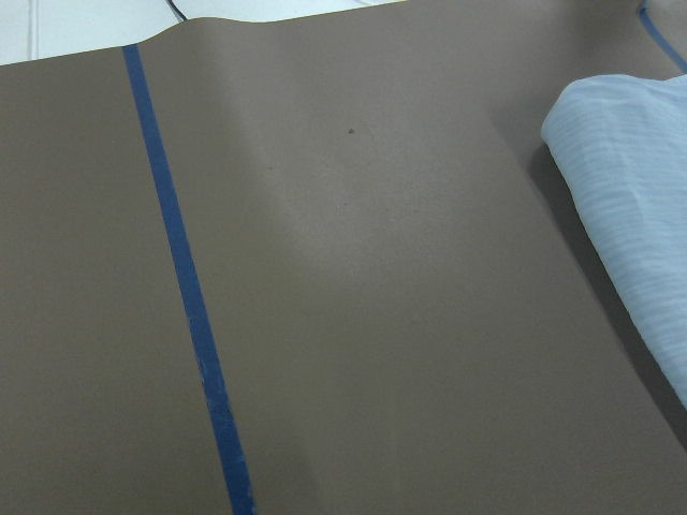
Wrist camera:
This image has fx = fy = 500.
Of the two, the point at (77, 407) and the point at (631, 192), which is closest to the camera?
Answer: The point at (77, 407) is nearer.
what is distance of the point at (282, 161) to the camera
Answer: It's roughly 12.1 in from the lens.
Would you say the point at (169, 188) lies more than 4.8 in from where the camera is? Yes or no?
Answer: yes
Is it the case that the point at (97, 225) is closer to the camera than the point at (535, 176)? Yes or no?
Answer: yes
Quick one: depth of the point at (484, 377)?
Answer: Somewhere near 10.0 in.
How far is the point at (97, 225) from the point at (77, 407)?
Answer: Looks like 3.9 in.
